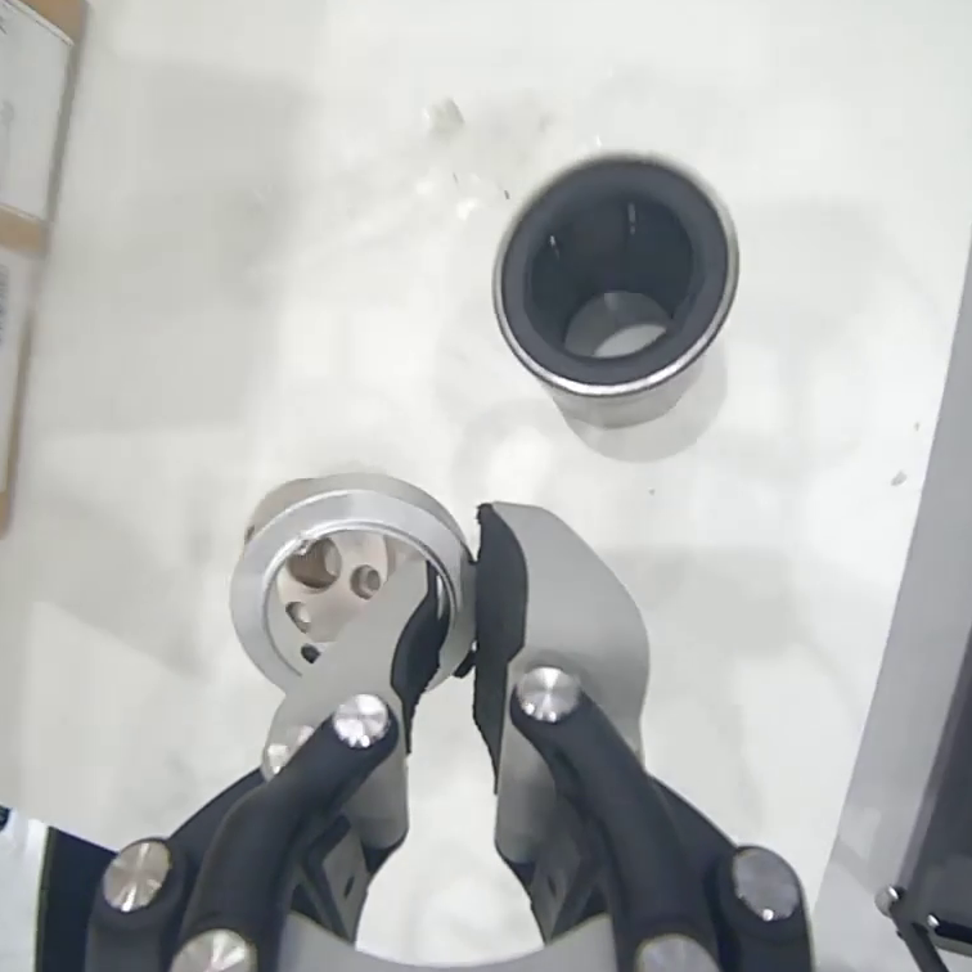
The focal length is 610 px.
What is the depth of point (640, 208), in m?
0.129
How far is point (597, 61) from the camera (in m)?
0.185
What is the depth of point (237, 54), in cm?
21.9
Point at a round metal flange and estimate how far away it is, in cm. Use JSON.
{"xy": [613, 282], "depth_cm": 17.2}
